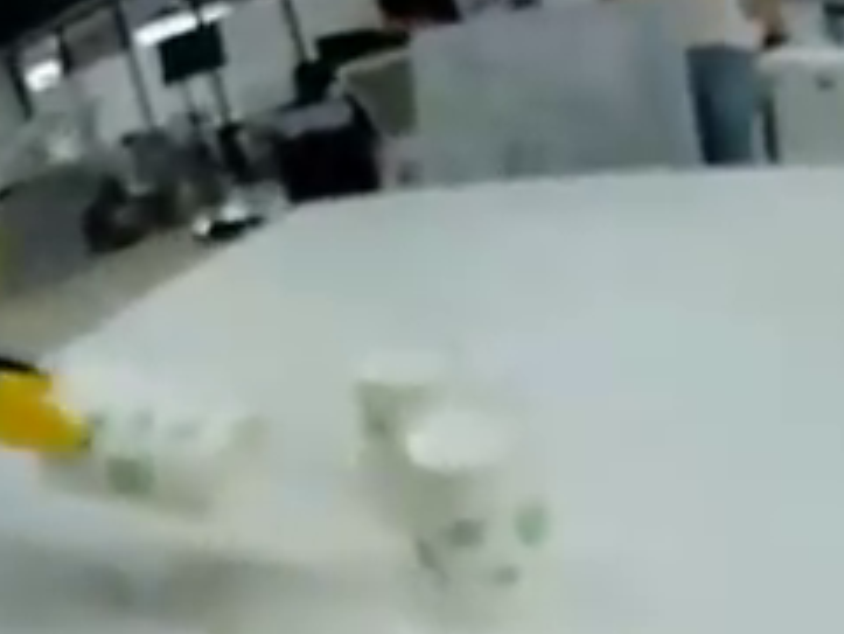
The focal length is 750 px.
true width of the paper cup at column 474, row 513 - 52 mm
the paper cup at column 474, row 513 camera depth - 278 mm
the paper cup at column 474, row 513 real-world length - 82 mm
